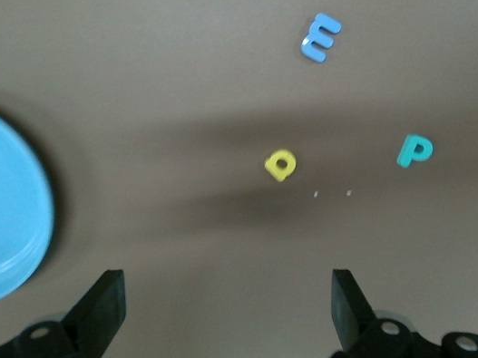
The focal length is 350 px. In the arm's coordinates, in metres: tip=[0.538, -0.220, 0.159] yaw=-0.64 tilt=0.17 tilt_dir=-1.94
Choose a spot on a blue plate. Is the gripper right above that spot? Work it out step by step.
Blue plate: at (5, 199)
Spot straight below the gripper: (231, 166)
Error right in the image ≈ -0.201 m
Error up in the image ≈ -0.019 m
Image right, in the arm's axes = (cos(yaw), sin(yaw)) = (cos(-0.64), sin(-0.64)) = (0.802, -0.597)
Image up, in the arm's axes = (-sin(yaw), cos(yaw)) = (0.597, 0.802)
Move = error right * image right + error up * image up = -0.201 * (0.802, -0.597) + (-0.019) * (0.597, 0.802) = (-0.173, 0.105) m
Target = tip + move = (0.538, -0.220) + (-0.173, 0.105) = (0.365, -0.115) m
Distance to move = sqrt((-0.173)^2 + 0.105^2) = 0.202 m
Lined up (within 0.02 m)? 0.202 >= 0.02, so no
